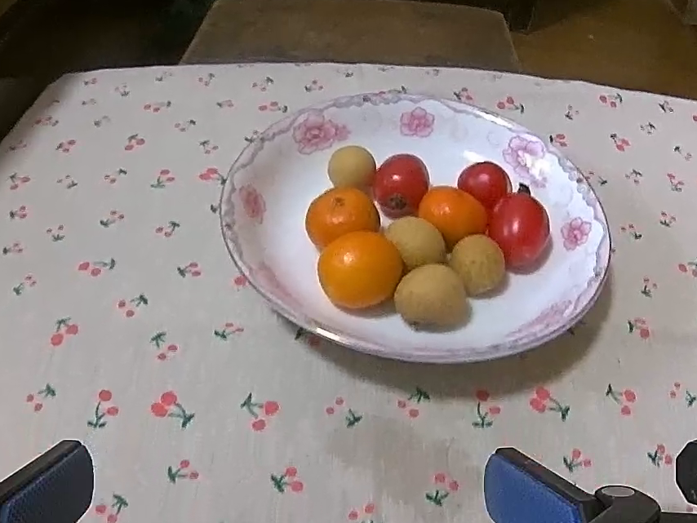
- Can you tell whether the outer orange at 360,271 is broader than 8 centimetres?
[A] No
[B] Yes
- A
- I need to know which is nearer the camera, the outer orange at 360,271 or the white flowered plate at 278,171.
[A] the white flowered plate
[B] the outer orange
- B
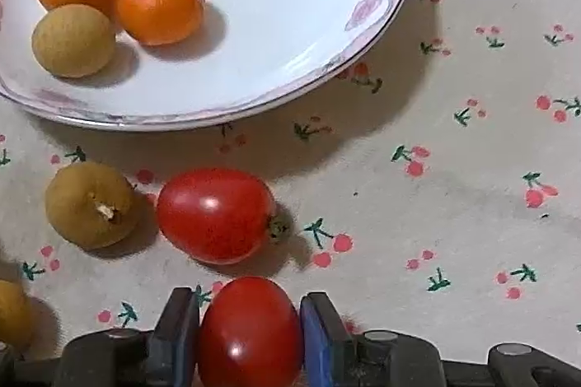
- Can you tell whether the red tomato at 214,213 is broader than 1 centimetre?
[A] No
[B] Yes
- B
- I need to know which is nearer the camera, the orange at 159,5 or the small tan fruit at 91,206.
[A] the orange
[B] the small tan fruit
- B
